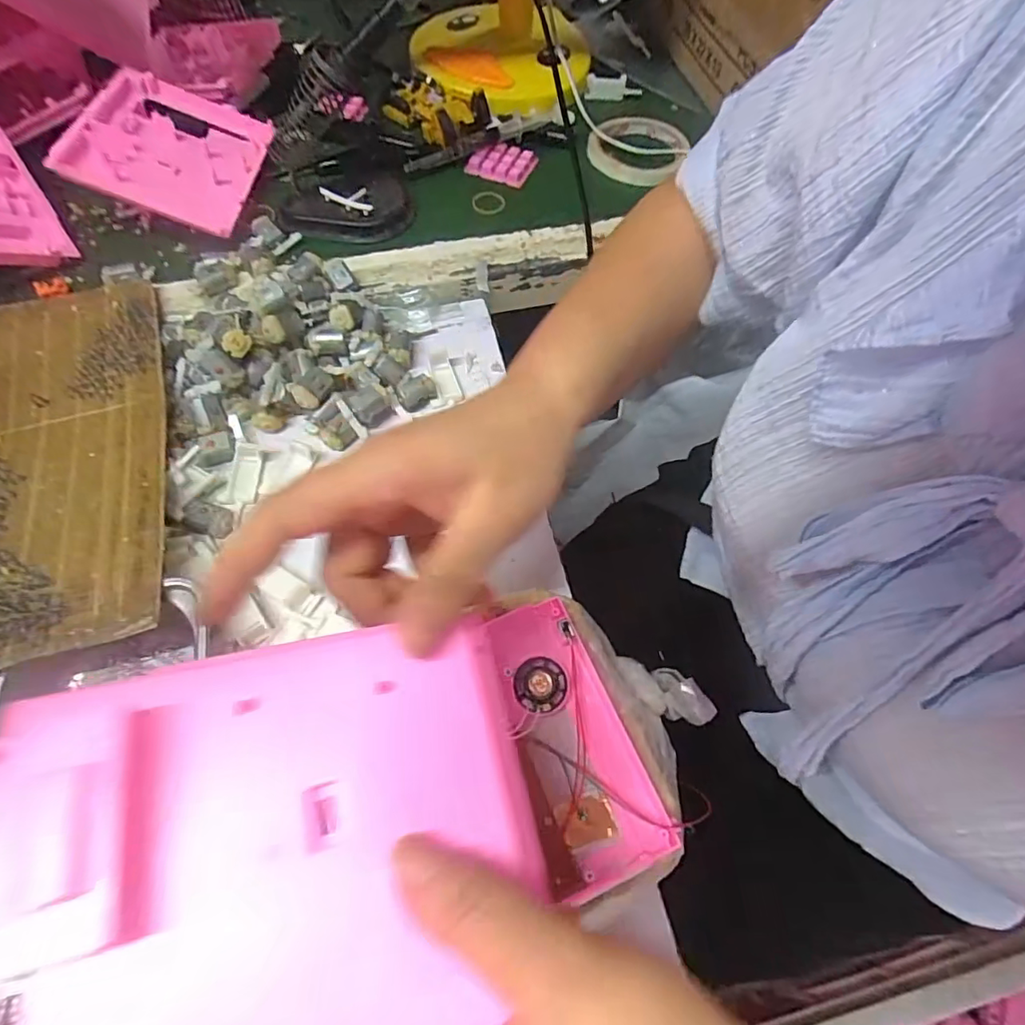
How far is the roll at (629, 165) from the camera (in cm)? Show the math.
Edges: (586, 150), (689, 150)
Real span ≈ 10.3 cm
Span in the image = 689 − 586 = 103 px
Focal length ≈ 550 px
Distance = focal length × real span / span in the image = 550 × 10.3 / 103 = 55.0 cm
